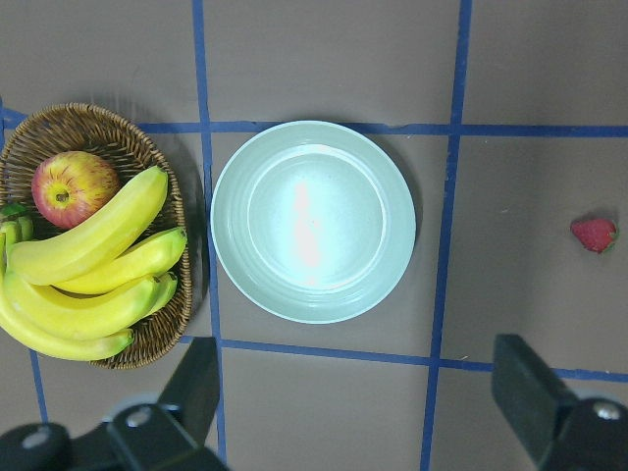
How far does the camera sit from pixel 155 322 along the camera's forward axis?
49.1 centimetres

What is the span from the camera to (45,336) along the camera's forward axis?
0.456 metres

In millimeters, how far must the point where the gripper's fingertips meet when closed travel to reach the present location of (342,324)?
331

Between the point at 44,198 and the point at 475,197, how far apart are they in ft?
1.298

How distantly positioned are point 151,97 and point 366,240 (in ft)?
0.838

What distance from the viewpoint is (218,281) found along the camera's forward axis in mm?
495

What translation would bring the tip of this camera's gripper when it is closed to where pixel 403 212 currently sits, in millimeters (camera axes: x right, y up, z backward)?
(65, 59, -266)

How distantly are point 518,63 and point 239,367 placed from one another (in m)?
0.416

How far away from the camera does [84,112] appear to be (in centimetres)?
43.0

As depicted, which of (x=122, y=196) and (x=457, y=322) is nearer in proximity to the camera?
(x=122, y=196)

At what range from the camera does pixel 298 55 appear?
421 mm

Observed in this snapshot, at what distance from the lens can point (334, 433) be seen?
1.715 feet

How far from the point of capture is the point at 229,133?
451 mm

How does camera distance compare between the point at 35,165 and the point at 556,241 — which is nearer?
the point at 556,241

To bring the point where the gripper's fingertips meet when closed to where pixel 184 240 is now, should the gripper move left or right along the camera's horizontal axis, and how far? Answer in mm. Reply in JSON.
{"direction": "left", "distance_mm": 140}

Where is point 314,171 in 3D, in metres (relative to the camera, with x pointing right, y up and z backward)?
(-0.007, 0.060, -0.439)

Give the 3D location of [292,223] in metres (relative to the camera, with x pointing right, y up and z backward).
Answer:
(-0.029, 0.011, -0.456)

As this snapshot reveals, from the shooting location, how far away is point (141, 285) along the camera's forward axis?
423 millimetres

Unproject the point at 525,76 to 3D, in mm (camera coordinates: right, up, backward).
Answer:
(176, 136, -395)

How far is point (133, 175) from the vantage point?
18.27 inches

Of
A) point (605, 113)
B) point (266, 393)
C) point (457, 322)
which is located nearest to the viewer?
point (605, 113)

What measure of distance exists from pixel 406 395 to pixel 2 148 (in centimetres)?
51.4

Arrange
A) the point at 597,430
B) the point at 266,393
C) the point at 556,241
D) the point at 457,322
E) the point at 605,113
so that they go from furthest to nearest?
the point at 266,393, the point at 457,322, the point at 556,241, the point at 605,113, the point at 597,430

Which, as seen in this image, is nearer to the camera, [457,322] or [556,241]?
[556,241]

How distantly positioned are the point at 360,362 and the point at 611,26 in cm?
38.4

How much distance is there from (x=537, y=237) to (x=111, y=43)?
0.450 metres

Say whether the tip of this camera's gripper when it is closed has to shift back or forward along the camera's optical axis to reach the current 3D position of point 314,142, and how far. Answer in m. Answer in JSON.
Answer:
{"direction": "forward", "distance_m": 0.267}
